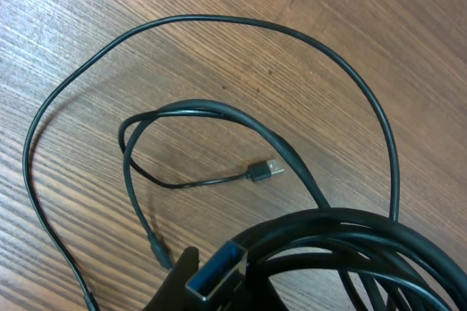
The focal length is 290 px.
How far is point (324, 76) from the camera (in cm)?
25.3
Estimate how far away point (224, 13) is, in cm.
22.9
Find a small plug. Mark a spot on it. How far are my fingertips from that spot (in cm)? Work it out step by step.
Where the fingertips would meet: pixel (216, 264), depth ≈ 9.5 cm
Small plug: pixel (266, 169), depth ≈ 24.6 cm
Forward = object depth - fingertip depth = 24.6 - 9.5 = 15.1 cm
Right of the fingertips ≈ 4.0 cm
Down from the fingertips ≈ -2.7 cm
Straight-line distance = √(forward² + right² + down²) = √(15.1² + 4.0² + (-2.7)²) = 15.9 cm
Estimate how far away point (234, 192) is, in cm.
24.4
